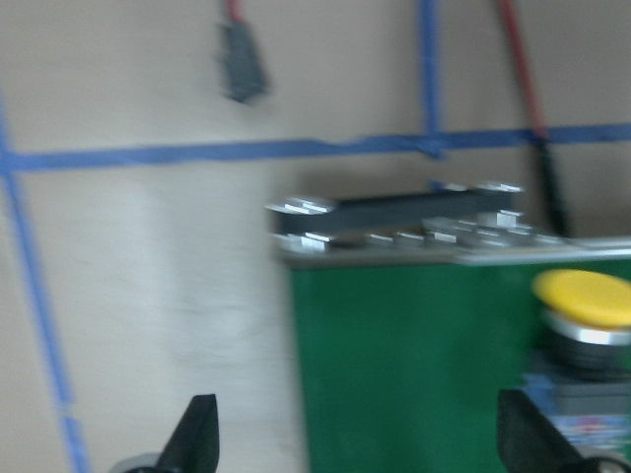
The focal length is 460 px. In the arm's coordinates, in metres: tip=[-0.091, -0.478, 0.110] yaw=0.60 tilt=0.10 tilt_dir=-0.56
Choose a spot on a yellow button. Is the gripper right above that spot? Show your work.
Yellow button: pixel (595, 300)
Where the gripper would land: (342, 344)
Gap right in the image: about 0.113 m
Gap up in the image: about 0.018 m
Image right, in the arm's axes = (cos(yaw), sin(yaw)) = (cos(0.60), sin(0.60)) = (0.825, 0.565)
Image up, in the arm's axes = (-sin(yaw), cos(yaw)) = (-0.565, 0.825)
Move = gap right * image right + gap up * image up = 0.113 * (0.825, 0.565) + 0.018 * (-0.565, 0.825) = (0.083, 0.079) m
Goal = tip + move = (-0.091, -0.478) + (0.083, 0.079) = (-0.008, -0.399) m
Length of the move = sqrt(0.083^2 + 0.079^2) = 0.115 m
Lined up (within 0.02 m)? 0.115 >= 0.02, so no
